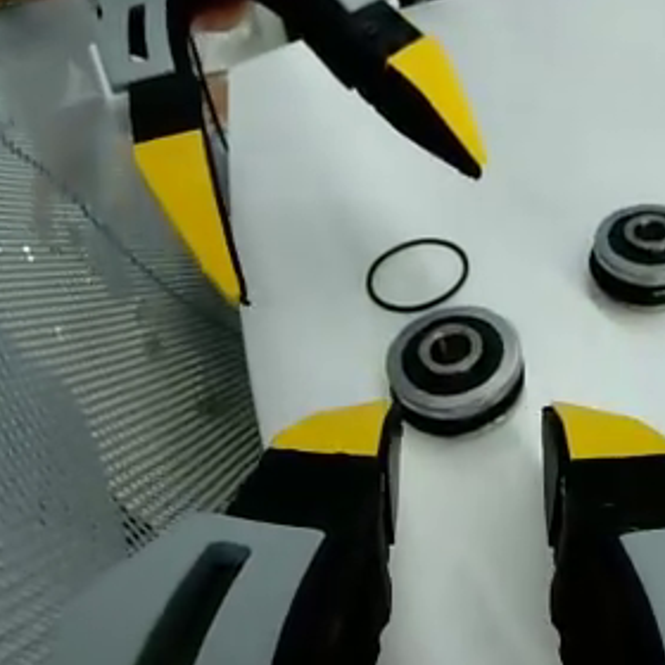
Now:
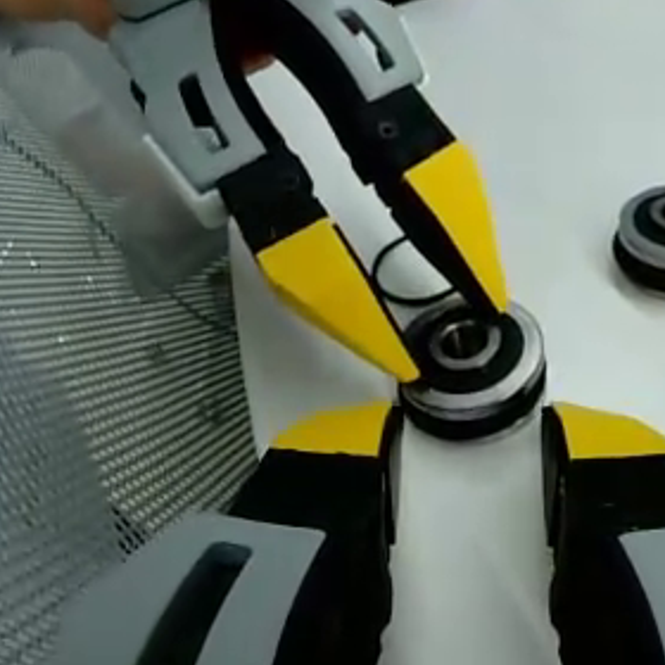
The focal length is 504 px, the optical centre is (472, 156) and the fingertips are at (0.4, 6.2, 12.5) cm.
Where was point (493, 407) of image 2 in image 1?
[476, 408]
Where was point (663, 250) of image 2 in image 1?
[635, 267]
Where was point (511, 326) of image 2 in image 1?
[493, 334]
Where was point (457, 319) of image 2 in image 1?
[444, 326]
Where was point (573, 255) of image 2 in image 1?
[552, 268]
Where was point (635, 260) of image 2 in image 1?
[609, 275]
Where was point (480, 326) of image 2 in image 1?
[465, 333]
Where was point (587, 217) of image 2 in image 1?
[568, 230]
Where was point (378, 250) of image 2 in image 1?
[373, 260]
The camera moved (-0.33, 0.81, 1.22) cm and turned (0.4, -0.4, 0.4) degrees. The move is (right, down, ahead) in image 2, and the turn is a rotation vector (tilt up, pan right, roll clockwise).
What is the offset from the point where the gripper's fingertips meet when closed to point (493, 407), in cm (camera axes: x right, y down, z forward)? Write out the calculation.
In image 1: (476, 408)
Lens distortion: too large to triangulate
Estimated depth ≈ 11.3 cm
Right of the camera ≈ 0.5 cm
Down from the camera ≈ 6.2 cm
From the fingertips = (right, down, depth) - fingertips = (0.5, 6.2, 11.3) - (0.4, 6.2, 12.5) = (0.1, 0.0, -1.2) cm
Between the fingers? yes
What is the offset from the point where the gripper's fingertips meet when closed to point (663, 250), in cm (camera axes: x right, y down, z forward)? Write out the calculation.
In image 1: (635, 267)
Lens distortion: too large to triangulate
Estimated depth ≈ 14.7 cm
Right of the camera ≈ 6.0 cm
Down from the camera ≈ 2.9 cm
From the fingertips = (right, down, depth) - fingertips = (6.0, 2.9, 14.7) - (0.4, 6.2, 12.5) = (5.6, -3.3, 2.2) cm
Between the fingers? no
